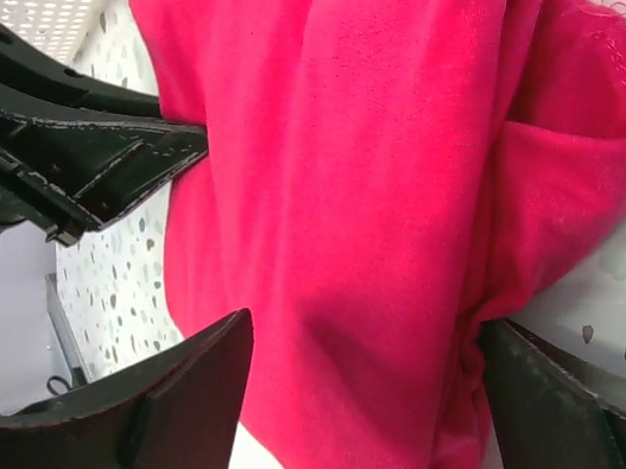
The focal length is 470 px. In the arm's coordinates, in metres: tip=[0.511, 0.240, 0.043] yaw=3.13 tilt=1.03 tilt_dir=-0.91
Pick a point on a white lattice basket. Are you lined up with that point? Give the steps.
White lattice basket: pixel (49, 6)
Where the gripper would land, going straight down: (365, 318)
Error right in the image ~ -0.340 m
Error up in the image ~ 0.184 m
Image right, in the arm's axes = (cos(yaw), sin(yaw)) = (cos(3.13), sin(3.13)) = (-1.000, 0.012)
Image up, in the arm's axes = (-sin(yaw), cos(yaw)) = (-0.012, -1.000)
Move = error right * image right + error up * image up = -0.340 * (-1.000, 0.012) + 0.184 * (-0.012, -1.000) = (0.338, -0.188) m
Goal = tip + move = (0.511, 0.240) + (0.338, -0.188) = (0.849, 0.052) m
Length of the move = sqrt(0.338**2 + (-0.188)**2) = 0.387 m
Lined up (within 0.02 m)? 0.387 >= 0.02, so no
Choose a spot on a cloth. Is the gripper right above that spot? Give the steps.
Cloth: pixel (432, 137)
Where the gripper would land, going straight down: (365, 318)
Error right in the image ~ 0.032 m
Error up in the image ~ 0.053 m
Image right, in the arm's axes = (cos(yaw), sin(yaw)) = (cos(3.13), sin(3.13)) = (-1.000, 0.012)
Image up, in the arm's axes = (-sin(yaw), cos(yaw)) = (-0.012, -1.000)
Move = error right * image right + error up * image up = 0.032 * (-1.000, 0.012) + 0.053 * (-0.012, -1.000) = (-0.033, -0.053) m
Goal = tip + move = (0.511, 0.240) + (-0.033, -0.053) = (0.478, 0.187) m
Length of the move = sqrt((-0.033)**2 + (-0.053)**2) = 0.062 m
Lined up (within 0.02 m)? 0.062 >= 0.02, so no
